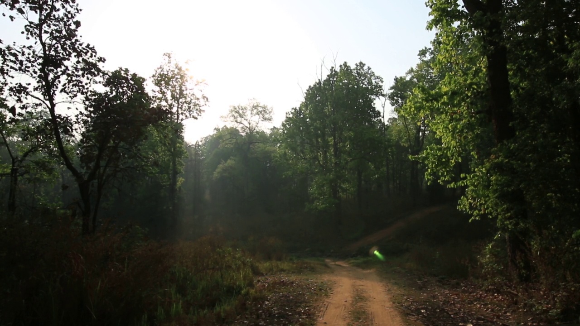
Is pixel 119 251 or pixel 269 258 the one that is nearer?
pixel 119 251

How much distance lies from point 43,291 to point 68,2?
32.7 feet

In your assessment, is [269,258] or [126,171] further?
[269,258]

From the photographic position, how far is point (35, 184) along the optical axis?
16.0m

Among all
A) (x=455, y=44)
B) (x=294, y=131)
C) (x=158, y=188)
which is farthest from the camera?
(x=158, y=188)

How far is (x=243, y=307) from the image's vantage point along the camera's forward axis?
360 inches

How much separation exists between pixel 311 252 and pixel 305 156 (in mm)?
10277

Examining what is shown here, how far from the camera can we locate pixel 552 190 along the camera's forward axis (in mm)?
9203

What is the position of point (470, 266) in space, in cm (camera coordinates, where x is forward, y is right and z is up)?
(1382, 654, -377)

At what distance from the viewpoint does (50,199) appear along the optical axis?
5100 centimetres

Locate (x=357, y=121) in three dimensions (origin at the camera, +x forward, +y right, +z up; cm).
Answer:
(3519, 621, 382)

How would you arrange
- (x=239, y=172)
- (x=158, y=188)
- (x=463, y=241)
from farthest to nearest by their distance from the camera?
(x=239, y=172) > (x=158, y=188) > (x=463, y=241)

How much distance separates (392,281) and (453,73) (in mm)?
7699

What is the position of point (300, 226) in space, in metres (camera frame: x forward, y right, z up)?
(38.72, 1.03, -6.46)

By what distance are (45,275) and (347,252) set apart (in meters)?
24.5

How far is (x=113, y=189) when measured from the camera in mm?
43438

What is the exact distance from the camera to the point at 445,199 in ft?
140

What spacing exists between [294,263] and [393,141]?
22663 millimetres

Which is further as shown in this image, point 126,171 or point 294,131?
point 294,131

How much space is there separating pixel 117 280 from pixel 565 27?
11527 mm

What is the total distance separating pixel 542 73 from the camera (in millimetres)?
9516

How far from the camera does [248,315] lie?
8672 millimetres

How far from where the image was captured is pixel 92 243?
26.3ft
